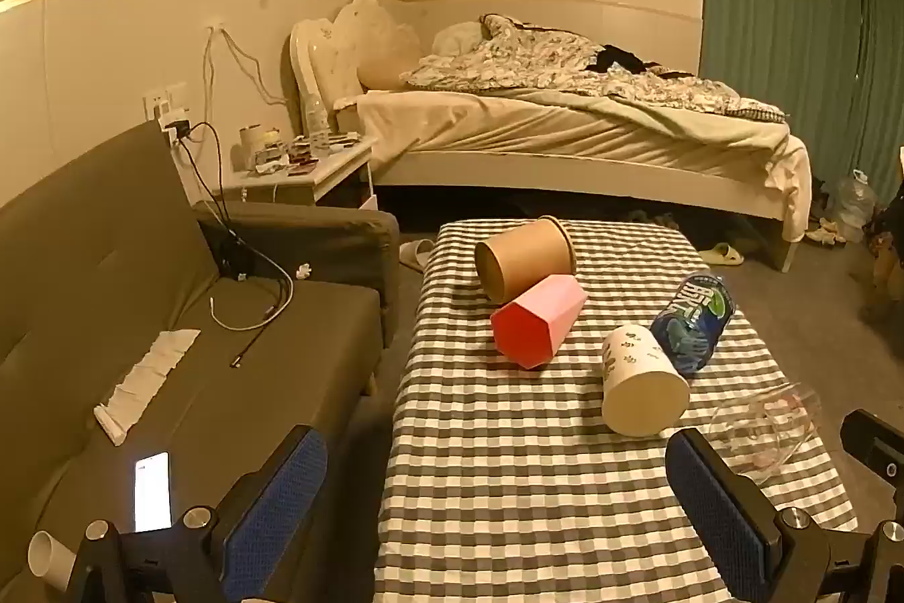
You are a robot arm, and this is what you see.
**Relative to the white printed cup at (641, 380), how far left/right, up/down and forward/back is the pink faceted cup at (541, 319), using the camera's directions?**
3 inches left; 2 inches up; 2 inches forward

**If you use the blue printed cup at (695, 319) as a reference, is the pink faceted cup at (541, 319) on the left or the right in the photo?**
left

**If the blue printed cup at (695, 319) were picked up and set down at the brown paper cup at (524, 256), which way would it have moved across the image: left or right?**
left

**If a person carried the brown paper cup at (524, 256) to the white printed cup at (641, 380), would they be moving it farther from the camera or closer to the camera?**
closer

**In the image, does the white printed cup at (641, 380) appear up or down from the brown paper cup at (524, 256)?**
down

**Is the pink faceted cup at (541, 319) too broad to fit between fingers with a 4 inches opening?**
no

